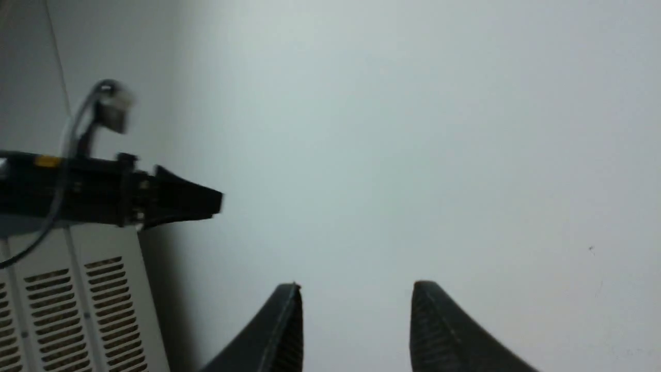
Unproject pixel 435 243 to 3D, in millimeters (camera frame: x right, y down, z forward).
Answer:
(121, 62, 595)

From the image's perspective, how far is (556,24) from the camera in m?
0.45

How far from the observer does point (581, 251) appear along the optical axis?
487 mm

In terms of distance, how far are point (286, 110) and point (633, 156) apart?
0.46m

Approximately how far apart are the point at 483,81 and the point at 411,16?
12.2 cm

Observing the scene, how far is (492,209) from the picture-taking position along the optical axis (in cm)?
53.7

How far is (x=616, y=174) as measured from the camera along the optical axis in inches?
17.69

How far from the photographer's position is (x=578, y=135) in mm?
463

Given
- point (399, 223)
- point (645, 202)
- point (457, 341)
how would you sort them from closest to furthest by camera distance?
point (457, 341)
point (645, 202)
point (399, 223)

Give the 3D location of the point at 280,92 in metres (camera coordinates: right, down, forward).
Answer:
(-0.091, -0.157, 0.719)

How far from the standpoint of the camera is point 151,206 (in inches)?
18.81

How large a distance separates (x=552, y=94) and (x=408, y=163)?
18.8 centimetres

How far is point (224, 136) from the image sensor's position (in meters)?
0.82

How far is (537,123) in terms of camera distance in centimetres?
48.5

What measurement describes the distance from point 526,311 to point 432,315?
1.612ft

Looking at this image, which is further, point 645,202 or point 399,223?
point 399,223

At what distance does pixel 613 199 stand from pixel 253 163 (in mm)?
528

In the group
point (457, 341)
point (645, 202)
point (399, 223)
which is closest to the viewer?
point (457, 341)

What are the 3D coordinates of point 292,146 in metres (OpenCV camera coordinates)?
(-0.074, -0.073, 0.722)

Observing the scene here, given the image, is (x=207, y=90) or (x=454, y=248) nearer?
(x=454, y=248)

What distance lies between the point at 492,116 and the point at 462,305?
236mm

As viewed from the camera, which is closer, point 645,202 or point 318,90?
point 645,202

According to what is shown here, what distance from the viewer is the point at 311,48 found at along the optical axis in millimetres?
665
